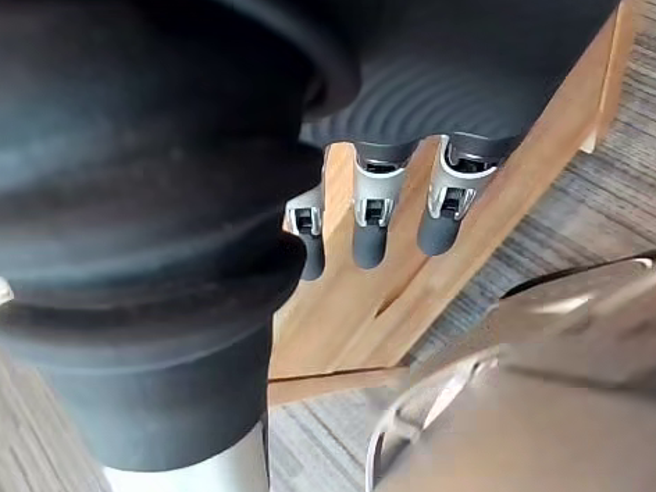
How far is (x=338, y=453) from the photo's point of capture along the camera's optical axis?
2.029 feet

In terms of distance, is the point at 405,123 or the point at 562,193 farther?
the point at 562,193

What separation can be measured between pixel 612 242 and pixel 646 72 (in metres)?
0.206

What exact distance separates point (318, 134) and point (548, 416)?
6.8cm

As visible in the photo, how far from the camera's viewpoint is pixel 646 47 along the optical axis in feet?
1.784

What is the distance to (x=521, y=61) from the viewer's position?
0.240 ft

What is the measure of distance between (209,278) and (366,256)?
0.437 feet

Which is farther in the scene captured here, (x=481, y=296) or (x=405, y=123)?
(x=481, y=296)

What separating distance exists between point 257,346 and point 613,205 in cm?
58.6

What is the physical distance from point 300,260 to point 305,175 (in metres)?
0.016

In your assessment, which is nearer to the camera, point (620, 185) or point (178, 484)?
point (178, 484)

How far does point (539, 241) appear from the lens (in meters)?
0.556

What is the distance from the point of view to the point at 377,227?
0.174 metres

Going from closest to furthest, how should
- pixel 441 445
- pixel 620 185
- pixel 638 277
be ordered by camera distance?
pixel 638 277, pixel 441 445, pixel 620 185

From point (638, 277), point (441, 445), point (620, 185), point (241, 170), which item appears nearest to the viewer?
point (241, 170)

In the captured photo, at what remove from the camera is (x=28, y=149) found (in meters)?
0.047

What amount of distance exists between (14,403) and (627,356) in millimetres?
1264

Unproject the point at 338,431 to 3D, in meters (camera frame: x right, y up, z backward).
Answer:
(0.017, -0.288, -0.624)

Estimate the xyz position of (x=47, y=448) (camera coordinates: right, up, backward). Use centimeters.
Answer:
(-64.3, -46.3, -89.2)

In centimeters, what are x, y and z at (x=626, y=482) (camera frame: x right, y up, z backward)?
(6.0, -4.8, -8.2)

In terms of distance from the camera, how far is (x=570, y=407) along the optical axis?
2.85 inches

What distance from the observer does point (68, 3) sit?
43 mm

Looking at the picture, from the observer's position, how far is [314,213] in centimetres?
14.9
